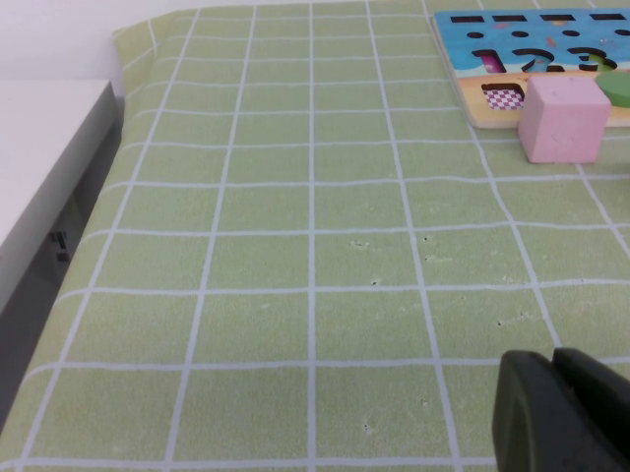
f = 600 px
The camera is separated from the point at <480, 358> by twenty-eight centimetres.
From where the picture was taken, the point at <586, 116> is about thirty-seven centimetres away.
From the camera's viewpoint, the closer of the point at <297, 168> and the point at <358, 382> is the point at <358, 382>.
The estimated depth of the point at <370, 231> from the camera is thirty-five centimetres.
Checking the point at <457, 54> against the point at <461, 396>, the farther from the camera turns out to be the point at <457, 54>.
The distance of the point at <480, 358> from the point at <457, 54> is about thirty-two centimetres.
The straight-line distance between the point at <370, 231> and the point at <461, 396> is twelve centimetres.
